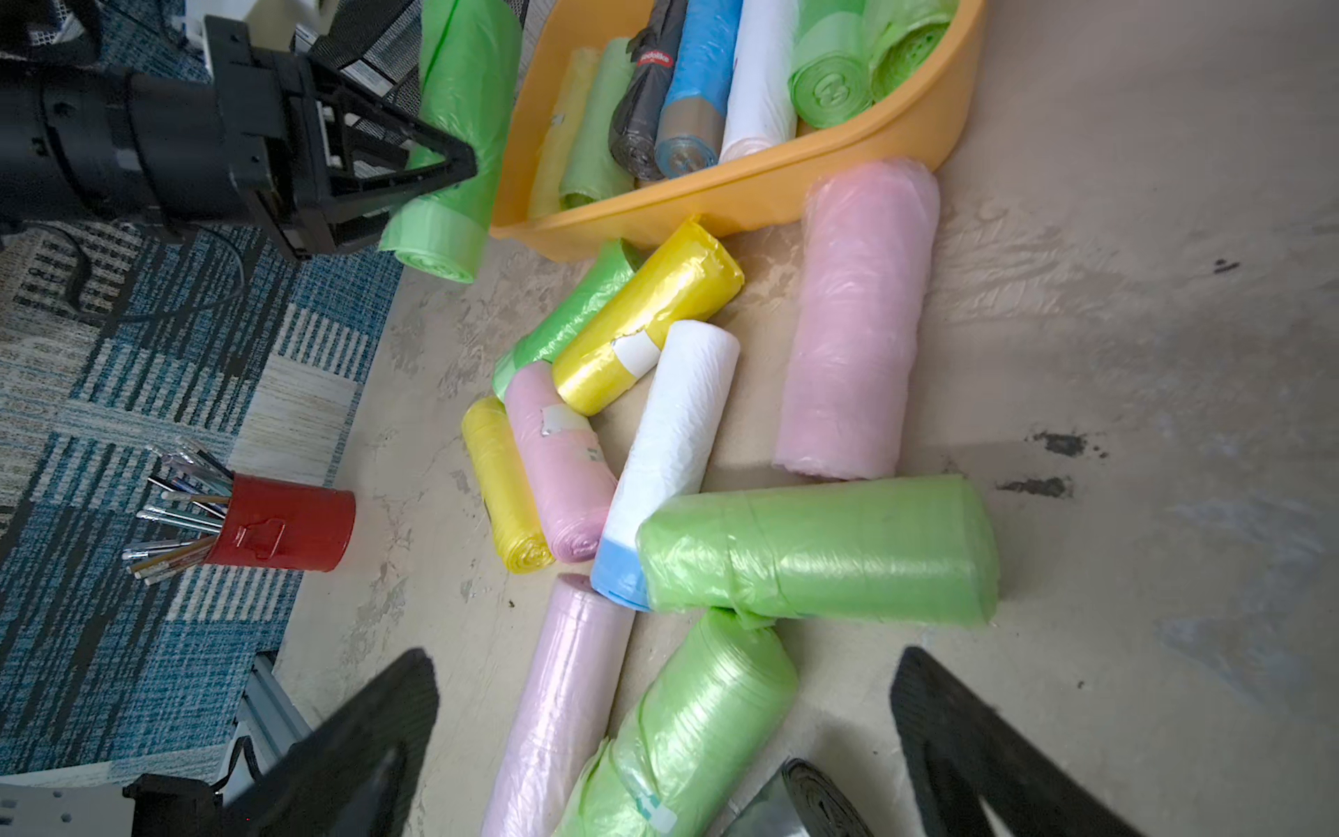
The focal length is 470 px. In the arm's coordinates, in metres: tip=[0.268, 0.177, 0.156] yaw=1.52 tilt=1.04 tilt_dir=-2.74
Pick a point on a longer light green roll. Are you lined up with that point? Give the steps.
Longer light green roll: at (657, 780)
Going straight down, the gripper lands at: (868, 665)
Gap right in the image ≈ -0.078 m
Gap up in the image ≈ -0.040 m
Image right, in the arm's axes = (cos(yaw), sin(yaw)) = (cos(1.52), sin(1.52)) = (0.051, 0.999)
Image up, in the arm's axes = (-sin(yaw), cos(yaw)) = (-0.999, 0.051)
Move = gap right × image right + gap up × image up = -0.078 × (0.051, 0.999) + (-0.040) × (-0.999, 0.051) = (0.036, -0.080) m
New position = tip + move = (0.268, 0.177) + (0.036, -0.080) = (0.304, 0.097) m
Distance to move = √(0.036² + (-0.080)²) = 0.088 m
Lined up (within 0.02 m)? 0.088 ≥ 0.02, so no
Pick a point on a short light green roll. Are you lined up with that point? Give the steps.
Short light green roll: at (616, 266)
Going straight down, the gripper lands at: (868, 665)
Gap right in the image ≈ -0.114 m
Gap up in the image ≈ 0.226 m
Image right, in the arm's axes = (cos(yaw), sin(yaw)) = (cos(1.52), sin(1.52)) = (0.051, 0.999)
Image up, in the arm's axes = (-sin(yaw), cos(yaw)) = (-0.999, 0.051)
Move = gap right × image right + gap up × image up = -0.114 × (0.051, 0.999) + 0.226 × (-0.999, 0.051) = (-0.232, -0.102) m
New position = tip + move = (0.268, 0.177) + (-0.232, -0.102) = (0.036, 0.075) m
Distance to move = √((-0.232)² + (-0.102)²) = 0.253 m
Lined up (within 0.02 m)? 0.253 ≥ 0.02, so no
